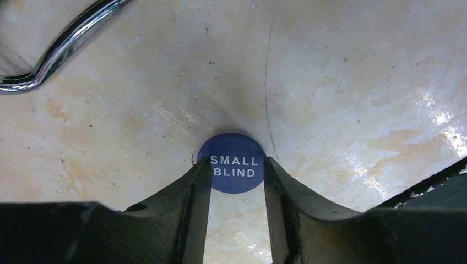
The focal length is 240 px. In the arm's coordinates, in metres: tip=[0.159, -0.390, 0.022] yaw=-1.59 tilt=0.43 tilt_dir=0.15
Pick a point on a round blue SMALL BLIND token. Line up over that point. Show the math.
Round blue SMALL BLIND token: pixel (234, 151)
Going straight down, the gripper lands at: (237, 160)
Gap right in the picture ≈ -0.003 m
Gap up in the picture ≈ 0.006 m
Picture right, in the arm's axes = (cos(yaw), sin(yaw)) = (cos(-1.59), sin(-1.59)) = (-0.019, -1.000)
Picture up, in the arm's axes = (-sin(yaw), cos(yaw)) = (1.000, -0.019)
Move = gap right × picture right + gap up × picture up = -0.003 × (-0.019, -1.000) + 0.006 × (1.000, -0.019) = (0.006, 0.003) m
Goal = tip + move = (0.159, -0.390) + (0.006, 0.003) = (0.165, -0.387) m
Distance to move = √(0.006² + 0.003²) = 0.007 m
Lined up already (within 0.02 m)? 0.007 < 0.02, so yes
